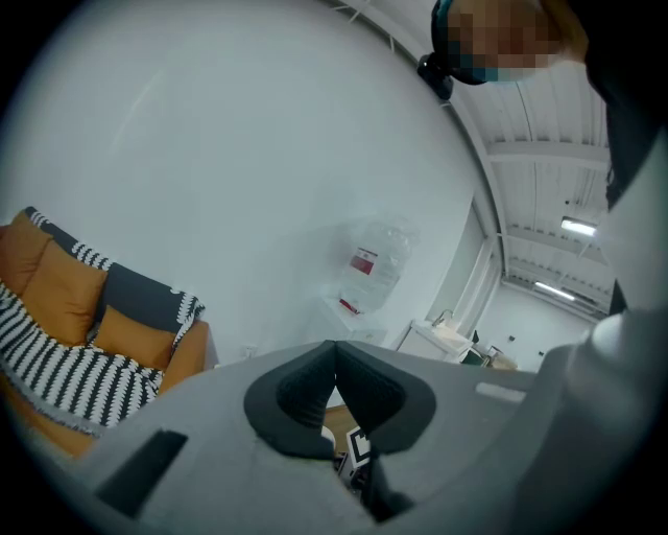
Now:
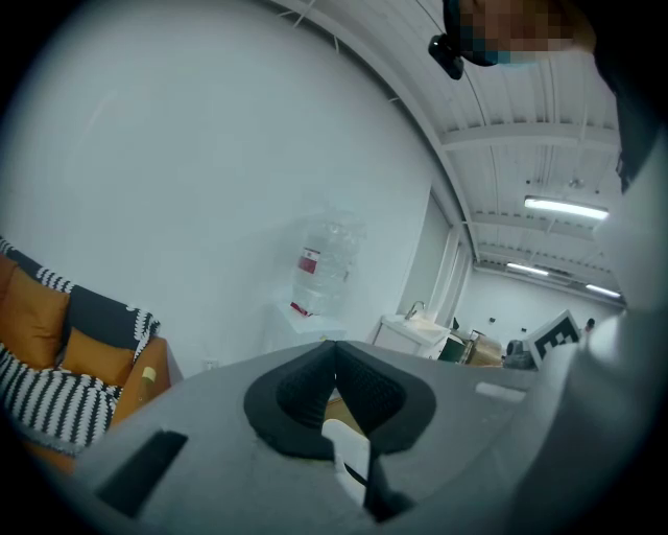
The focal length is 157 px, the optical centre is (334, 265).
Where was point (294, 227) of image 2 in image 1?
[350, 226]
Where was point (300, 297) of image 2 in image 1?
[350, 295]
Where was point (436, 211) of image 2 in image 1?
[474, 221]
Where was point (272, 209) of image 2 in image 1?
[332, 206]
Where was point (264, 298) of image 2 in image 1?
[312, 292]
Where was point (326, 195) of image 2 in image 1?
[381, 198]
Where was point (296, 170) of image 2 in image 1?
[357, 170]
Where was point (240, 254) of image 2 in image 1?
[296, 247]
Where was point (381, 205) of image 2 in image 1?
[428, 211]
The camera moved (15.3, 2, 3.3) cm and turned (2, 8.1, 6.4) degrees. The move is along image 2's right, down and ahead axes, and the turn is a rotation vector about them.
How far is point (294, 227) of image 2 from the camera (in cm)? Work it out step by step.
In image 1: (350, 226)
Lens distortion: small
With the camera's turn undone = (350, 226) rotated by (-2, -8.1, -6.4) degrees = (324, 232)
Disparity in x = 324 - 294 = 30 px
Pixels from centre = 324 - 334 = -10 px
Depth = (focal length · move right - pixels from centre · move ahead) / disparity = (157 · 15.3 - (-10) · 3.3) / 30 = (2402.1 - (-33)) / 30 = 2435.1 / 30 = 81.2 cm
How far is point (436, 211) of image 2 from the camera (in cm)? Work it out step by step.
In image 1: (474, 221)
Lens distortion: too large to triangulate
Depth by eye ≈ 227.6 cm
